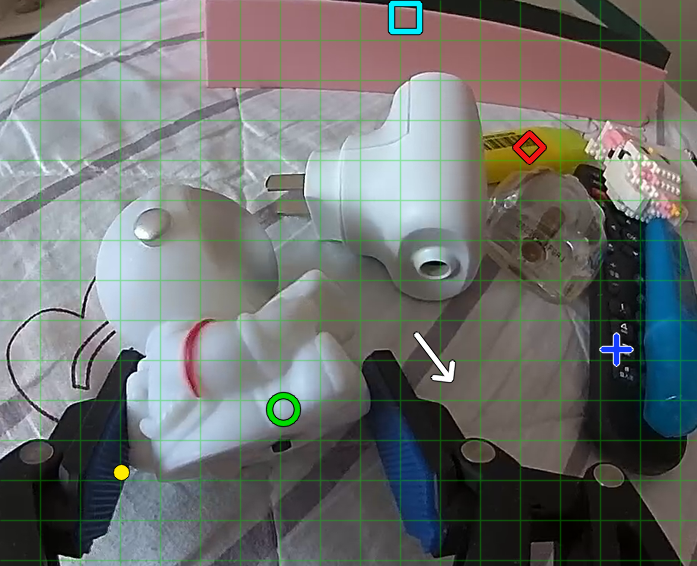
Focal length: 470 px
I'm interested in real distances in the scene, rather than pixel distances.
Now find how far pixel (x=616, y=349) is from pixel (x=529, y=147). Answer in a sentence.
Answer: I'd say 3.7 in.
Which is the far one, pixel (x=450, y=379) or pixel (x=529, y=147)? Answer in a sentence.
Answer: Pixel (x=529, y=147) is the farther one.
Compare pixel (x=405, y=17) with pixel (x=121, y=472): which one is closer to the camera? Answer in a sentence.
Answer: Pixel (x=121, y=472) sits closer.
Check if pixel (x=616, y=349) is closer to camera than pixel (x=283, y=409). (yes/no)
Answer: no
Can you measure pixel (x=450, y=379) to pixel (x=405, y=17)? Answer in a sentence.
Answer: That's roughly 6.0 in.
